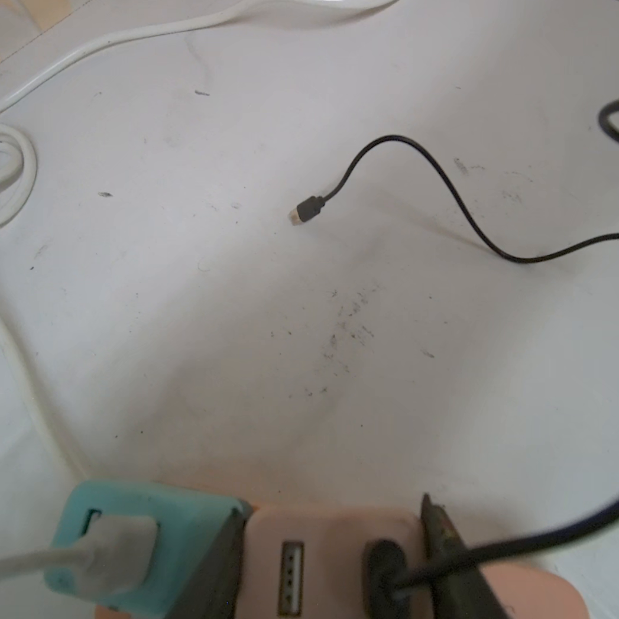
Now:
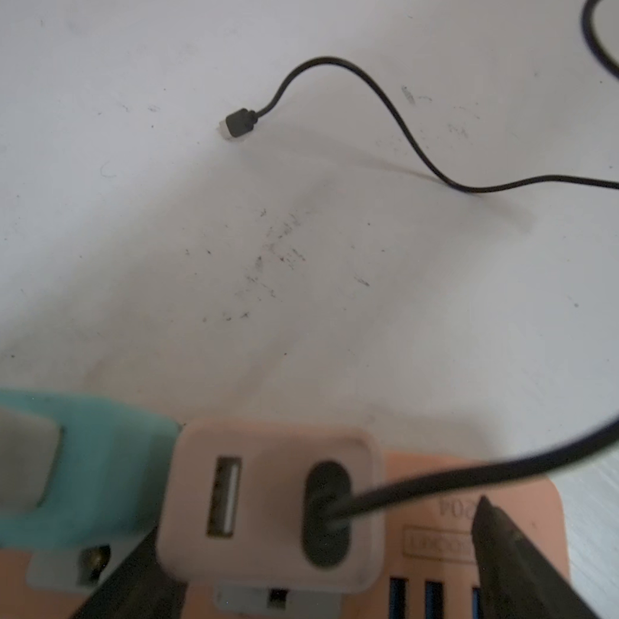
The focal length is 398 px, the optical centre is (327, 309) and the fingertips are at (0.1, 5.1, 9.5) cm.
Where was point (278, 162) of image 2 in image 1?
[345, 242]
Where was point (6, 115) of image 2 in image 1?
[122, 223]
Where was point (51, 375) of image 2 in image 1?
[171, 448]
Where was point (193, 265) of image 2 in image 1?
[277, 345]
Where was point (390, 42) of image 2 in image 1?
[442, 115]
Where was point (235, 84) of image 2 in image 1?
[303, 173]
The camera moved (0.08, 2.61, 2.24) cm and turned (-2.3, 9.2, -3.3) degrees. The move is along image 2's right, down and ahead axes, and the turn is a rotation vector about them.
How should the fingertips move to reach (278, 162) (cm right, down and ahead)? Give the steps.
Match in image 1: (345, 242)
Lens distortion: small
With the camera's turn undone = (345, 242) rotated by (2.3, -9.2, 3.3) degrees = (285, 224)
Shift in y = 224 - 162 = 62 px
Pixels from centre = 224 - 309 = -85 px
Depth = (focal length · move down - pixels from centre · move ahead) / shift = (398 · 2.61 - (-85) · 2.24) / 62 = (1038.78 - (-190.4)) / 62 = 1229.18 / 62 = 19.8 cm
Right of the camera ≈ -2.4 cm
Down from the camera ≈ -6.8 cm
Offset = (right, down, depth) - fingertips = (-2.4, -6.8, 19.8) - (0.1, 5.1, 9.5) = (-2.5, -11.9, 10.3) cm
If I closed now, would that point be between the fingertips? no
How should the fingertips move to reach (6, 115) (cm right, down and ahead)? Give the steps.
Match in image 1: (122, 223)
Lens distortion: small, but non-square pixels can throw off triangulation
Depth by eye ≈ 22.0 cm
Right of the camera ≈ -17.9 cm
Down from the camera ≈ -10.0 cm
Offset = (right, down, depth) - fingertips = (-17.9, -10.0, 22.0) - (0.1, 5.1, 9.5) = (-18.0, -15.1, 12.5) cm
If I closed now, would that point be between the fingertips? no
